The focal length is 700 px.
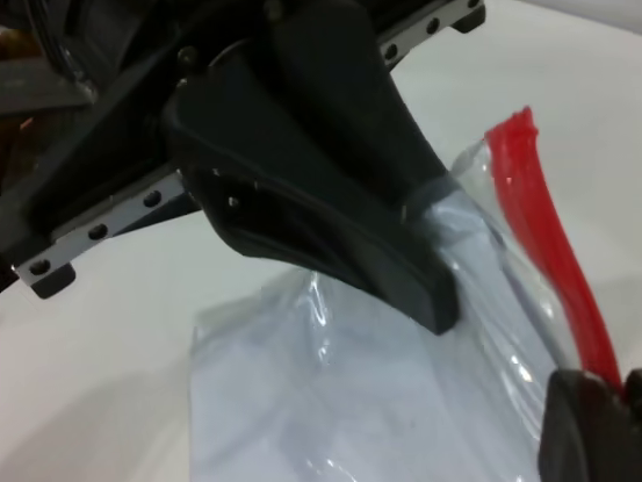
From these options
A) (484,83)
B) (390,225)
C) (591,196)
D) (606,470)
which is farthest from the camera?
(484,83)

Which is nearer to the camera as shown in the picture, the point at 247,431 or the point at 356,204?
the point at 356,204

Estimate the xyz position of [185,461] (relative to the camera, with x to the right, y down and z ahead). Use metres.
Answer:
(-0.071, 0.116, 0.375)

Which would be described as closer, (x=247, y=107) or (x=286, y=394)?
(x=247, y=107)

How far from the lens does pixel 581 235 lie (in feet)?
1.091

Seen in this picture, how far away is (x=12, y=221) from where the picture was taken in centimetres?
15.1

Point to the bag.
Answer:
(475, 187)

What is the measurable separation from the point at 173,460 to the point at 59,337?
0.206m

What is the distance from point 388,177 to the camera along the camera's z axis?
14.6 centimetres

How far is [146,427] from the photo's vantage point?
41.0 cm

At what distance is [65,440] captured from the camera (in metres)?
0.446

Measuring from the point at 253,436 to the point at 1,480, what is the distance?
0.661 feet

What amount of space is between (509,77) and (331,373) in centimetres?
23.1

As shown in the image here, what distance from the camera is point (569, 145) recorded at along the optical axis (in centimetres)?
37.9

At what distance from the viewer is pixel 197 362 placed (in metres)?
0.425

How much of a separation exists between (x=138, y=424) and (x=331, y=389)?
0.446ft

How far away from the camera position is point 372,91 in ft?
0.496

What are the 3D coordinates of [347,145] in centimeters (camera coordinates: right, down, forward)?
(0.6, -2.0, 14.8)
